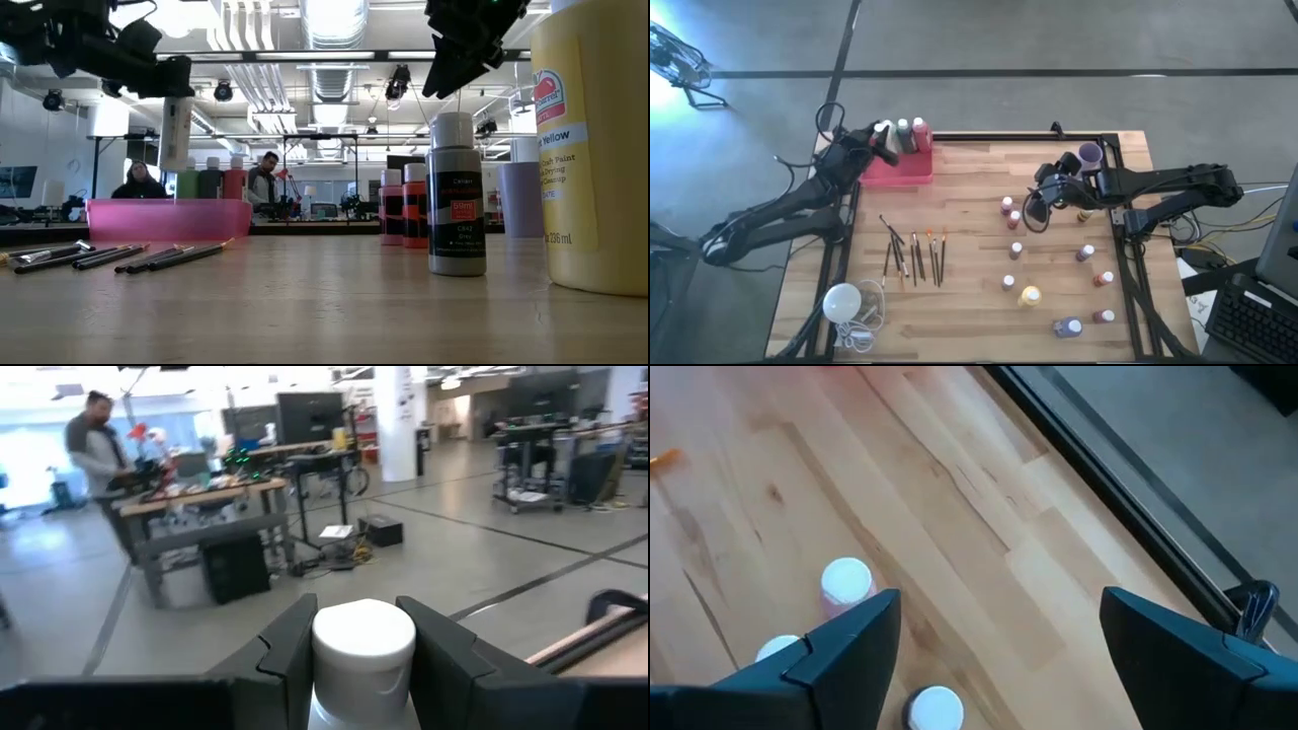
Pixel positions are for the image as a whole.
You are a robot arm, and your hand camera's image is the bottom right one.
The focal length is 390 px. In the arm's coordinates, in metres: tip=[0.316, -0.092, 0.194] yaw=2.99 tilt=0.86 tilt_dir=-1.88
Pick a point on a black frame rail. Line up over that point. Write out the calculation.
Black frame rail: at (1095, 487)
Spot straight below the gripper: (938, 690)
Offset right in the picture ≈ 0.158 m
Offset up in the picture ≈ 0.208 m
Picture right, in the arm's axes = (cos(yaw), sin(yaw)) = (cos(2.99), sin(2.99)) = (-0.989, 0.151)
Picture up, in the arm's axes = (-sin(yaw), cos(yaw)) = (-0.151, -0.989)
Move = offset right · picture right + offset up · picture up = 0.158 · (-0.989, 0.151) + 0.208 · (-0.151, -0.989) = (-0.188, -0.182) m
Target = tip + move = (0.316, -0.092) + (-0.188, -0.182) = (0.128, -0.274) m
Distance to move = √((-0.188)² + (-0.182)²) = 0.262 m
Already lined up (within 0.02 m)? 0.262 ≥ 0.02, so no
